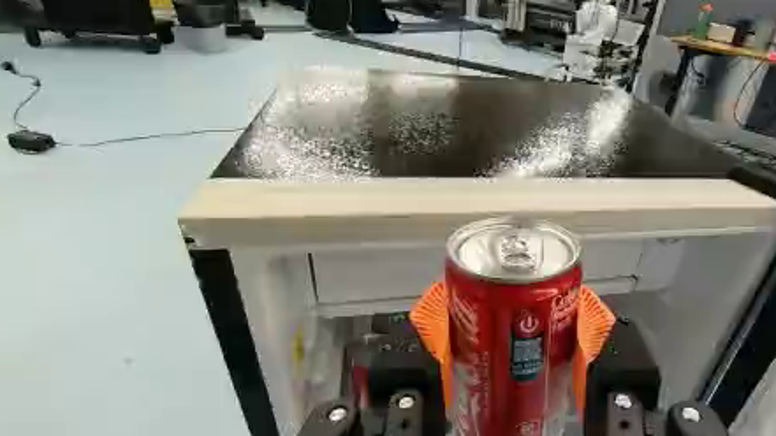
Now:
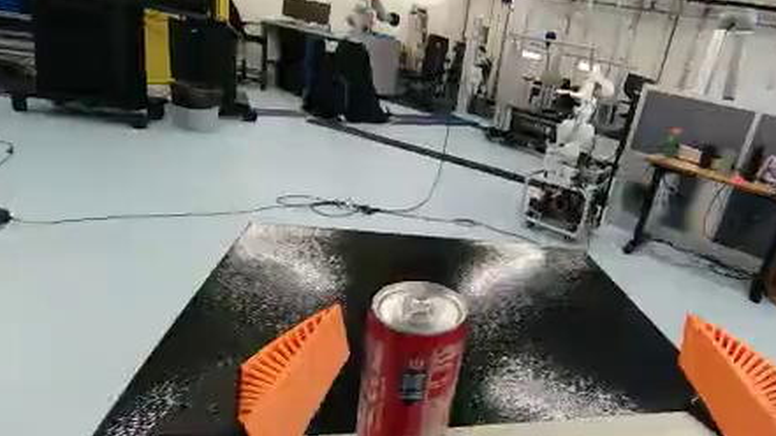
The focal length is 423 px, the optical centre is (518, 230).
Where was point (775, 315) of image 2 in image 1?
out of view
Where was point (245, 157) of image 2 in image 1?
[261, 74]
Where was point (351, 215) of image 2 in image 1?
hidden
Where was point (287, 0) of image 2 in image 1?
out of view
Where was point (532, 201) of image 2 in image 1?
hidden
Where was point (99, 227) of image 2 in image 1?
[140, 146]
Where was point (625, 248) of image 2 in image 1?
hidden
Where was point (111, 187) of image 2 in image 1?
[142, 109]
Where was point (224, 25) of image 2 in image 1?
out of view
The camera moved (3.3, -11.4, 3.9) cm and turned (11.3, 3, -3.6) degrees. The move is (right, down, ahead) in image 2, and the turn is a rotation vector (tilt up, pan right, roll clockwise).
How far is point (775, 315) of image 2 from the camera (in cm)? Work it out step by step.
Same point in image 1: out of view, so can't triangulate
Depth by eye ≈ 267.1 cm
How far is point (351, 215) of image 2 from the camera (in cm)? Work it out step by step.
Same point in image 1: hidden, so can't triangulate
Depth by eye ≈ 264.5 cm
